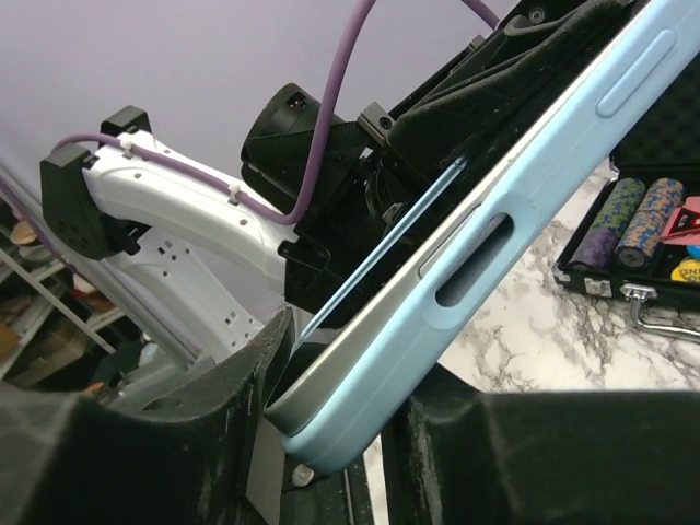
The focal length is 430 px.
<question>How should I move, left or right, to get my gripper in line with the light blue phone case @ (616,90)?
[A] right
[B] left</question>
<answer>[A] right</answer>
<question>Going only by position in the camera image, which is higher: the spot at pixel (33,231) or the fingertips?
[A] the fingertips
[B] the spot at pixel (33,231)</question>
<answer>[B] the spot at pixel (33,231)</answer>
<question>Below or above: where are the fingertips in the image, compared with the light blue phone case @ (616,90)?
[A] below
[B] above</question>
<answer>[A] below</answer>
